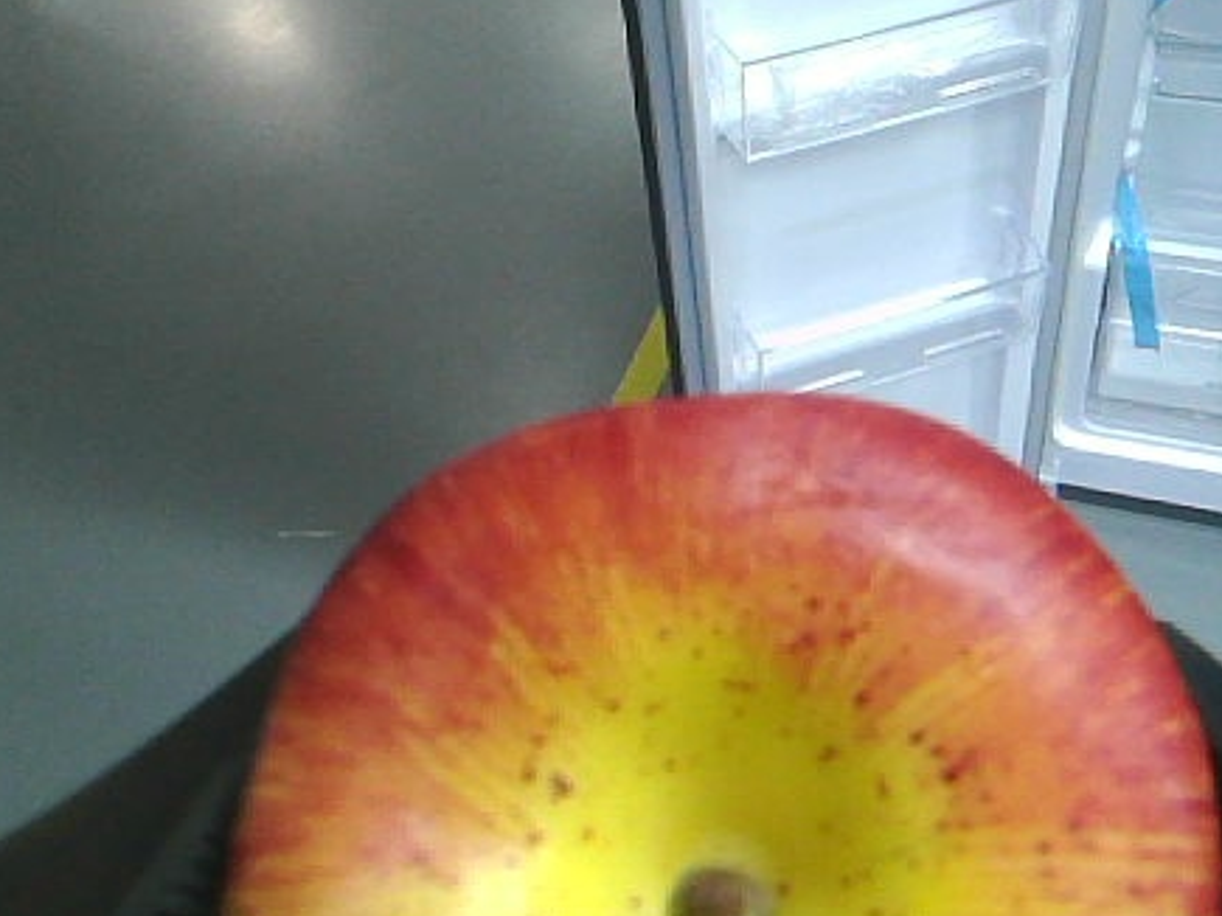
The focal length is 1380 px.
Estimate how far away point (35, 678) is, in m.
1.546
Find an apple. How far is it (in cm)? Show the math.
Location: (728, 737)
Endpoints: (265, 740), (1203, 740)
Apparent size = 1203 - 265 = 938 px
Actual size ≈ 5.9 cm
Depth = focal length × actual size / apparent size = 1380 × 5.9 / 938 = 8.7 cm
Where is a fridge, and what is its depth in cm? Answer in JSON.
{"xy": [1102, 88], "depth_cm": 118.0}
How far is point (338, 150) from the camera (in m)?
2.238
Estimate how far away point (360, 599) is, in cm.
9.0
